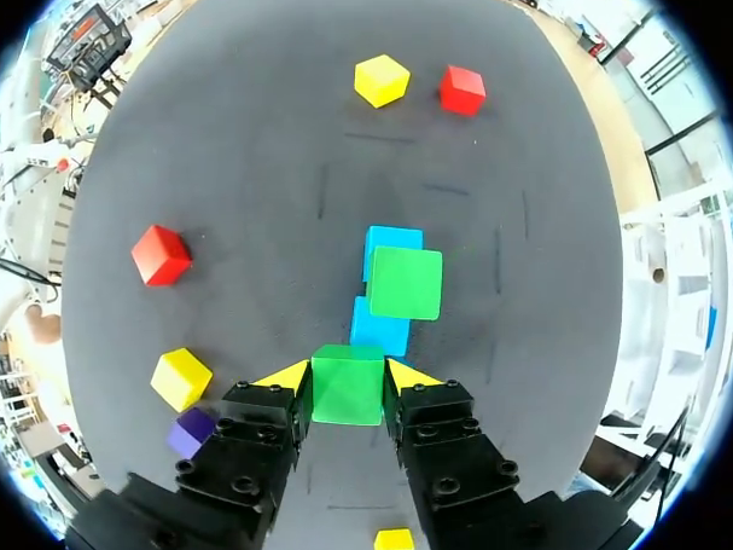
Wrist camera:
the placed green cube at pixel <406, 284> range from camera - 105 mm.
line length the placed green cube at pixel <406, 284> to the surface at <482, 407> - 129 mm.
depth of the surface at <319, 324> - 156 mm.
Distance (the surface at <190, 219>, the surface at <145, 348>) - 115 mm.
